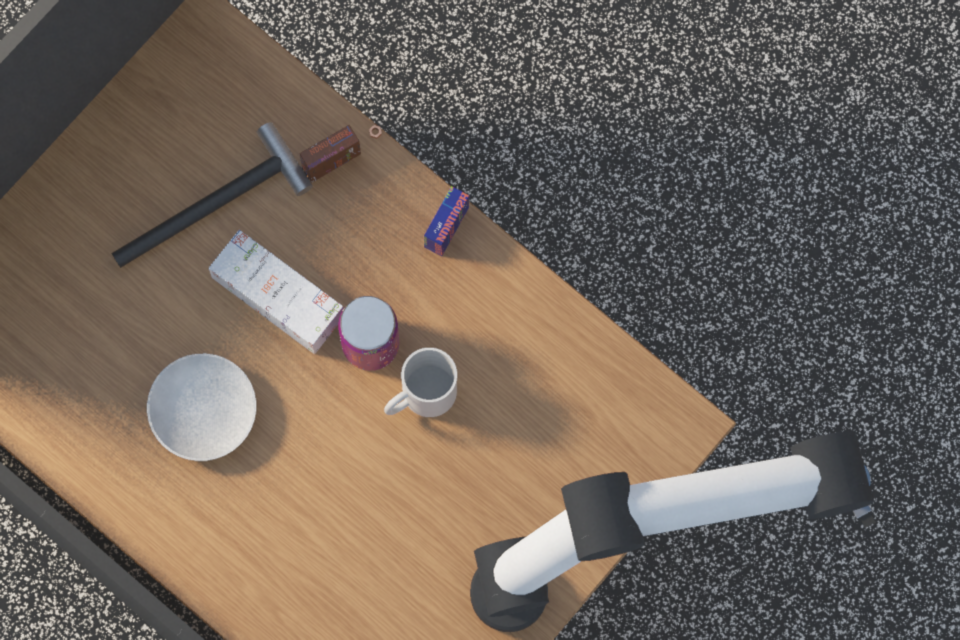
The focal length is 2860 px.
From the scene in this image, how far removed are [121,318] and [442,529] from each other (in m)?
0.54

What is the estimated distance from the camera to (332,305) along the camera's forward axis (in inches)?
156.35

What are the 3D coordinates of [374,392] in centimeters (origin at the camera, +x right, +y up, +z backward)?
(-14.8, -10.2, -400.9)

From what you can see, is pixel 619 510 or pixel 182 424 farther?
pixel 182 424

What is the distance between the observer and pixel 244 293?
3974mm

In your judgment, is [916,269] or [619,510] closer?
[619,510]

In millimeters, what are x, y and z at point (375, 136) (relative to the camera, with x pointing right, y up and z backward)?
(-149, 262, -4080)

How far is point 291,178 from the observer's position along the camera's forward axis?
4049mm

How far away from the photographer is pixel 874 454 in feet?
15.88

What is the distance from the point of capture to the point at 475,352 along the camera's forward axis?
4023 mm

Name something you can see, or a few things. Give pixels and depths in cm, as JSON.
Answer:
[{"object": "bowl", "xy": [201, 407], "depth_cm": 399.8}]

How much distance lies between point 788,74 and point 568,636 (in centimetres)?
105.3

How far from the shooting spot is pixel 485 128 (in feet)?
16.26

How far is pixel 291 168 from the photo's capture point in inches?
159.46

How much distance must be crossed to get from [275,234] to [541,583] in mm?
716

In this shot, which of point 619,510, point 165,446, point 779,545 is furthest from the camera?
point 779,545

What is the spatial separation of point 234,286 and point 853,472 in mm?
986

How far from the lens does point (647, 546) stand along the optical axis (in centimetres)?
480.3
